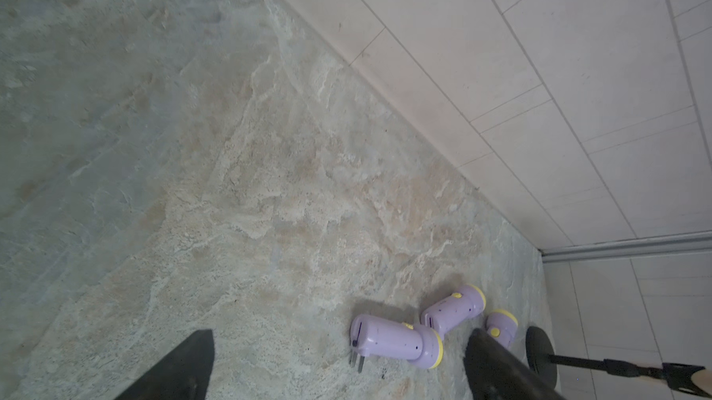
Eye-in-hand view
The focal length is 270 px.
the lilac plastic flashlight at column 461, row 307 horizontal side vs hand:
right
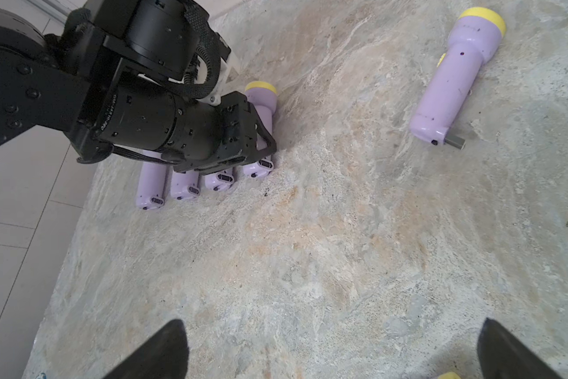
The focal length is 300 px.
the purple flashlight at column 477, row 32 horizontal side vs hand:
right
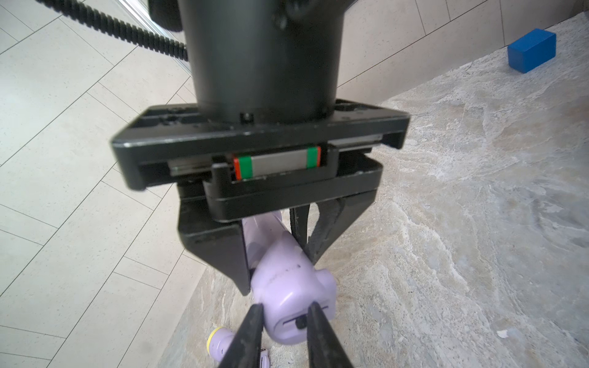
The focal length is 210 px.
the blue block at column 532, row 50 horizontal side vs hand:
right
